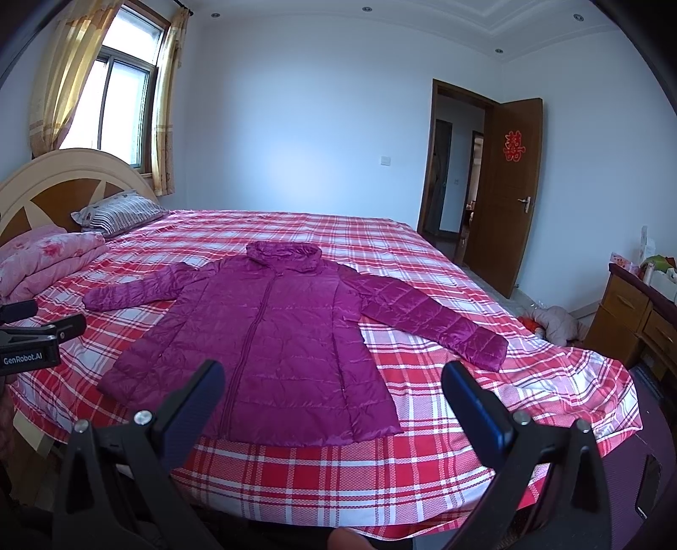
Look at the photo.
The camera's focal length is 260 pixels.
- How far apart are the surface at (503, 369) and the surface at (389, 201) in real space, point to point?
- ~7.8 ft
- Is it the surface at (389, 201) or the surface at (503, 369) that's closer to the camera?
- The surface at (503, 369)
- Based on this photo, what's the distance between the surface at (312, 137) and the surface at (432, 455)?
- ~8.4 ft
